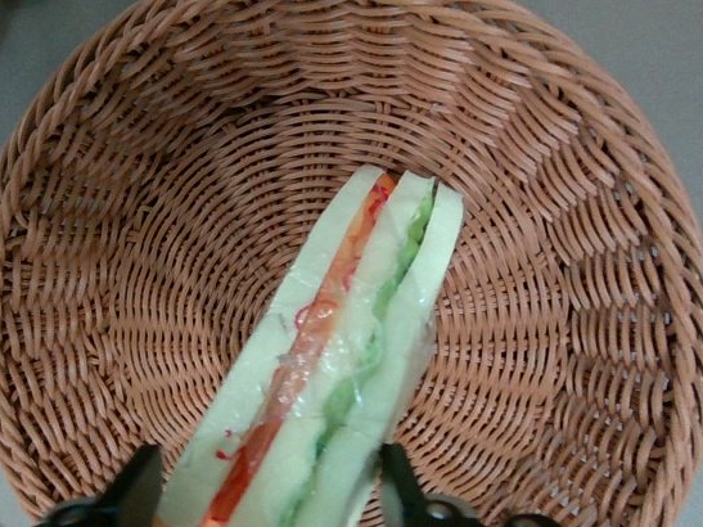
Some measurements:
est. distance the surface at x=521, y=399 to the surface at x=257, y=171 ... 15.7 cm
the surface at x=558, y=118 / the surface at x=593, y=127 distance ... 1.3 cm
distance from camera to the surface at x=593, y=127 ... 17.4 cm
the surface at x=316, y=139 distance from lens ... 22.2 cm
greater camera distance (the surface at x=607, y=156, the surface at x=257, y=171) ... the surface at x=257, y=171
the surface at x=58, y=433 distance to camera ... 22.2 cm
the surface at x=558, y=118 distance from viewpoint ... 18.1 cm
